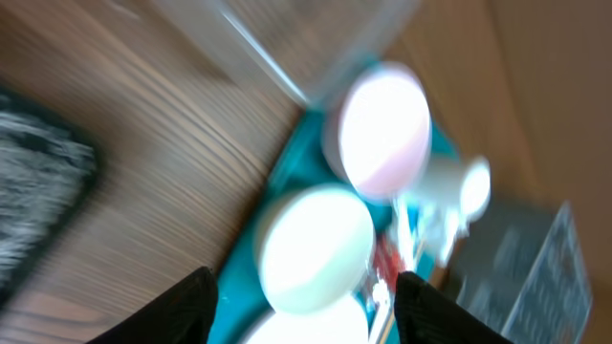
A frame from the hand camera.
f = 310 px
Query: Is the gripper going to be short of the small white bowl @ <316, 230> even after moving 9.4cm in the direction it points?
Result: Yes
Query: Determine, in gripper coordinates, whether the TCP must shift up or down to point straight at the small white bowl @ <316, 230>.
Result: Down
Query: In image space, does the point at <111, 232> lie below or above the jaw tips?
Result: Above
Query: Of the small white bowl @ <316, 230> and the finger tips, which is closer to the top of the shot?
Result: The small white bowl @ <316, 230>
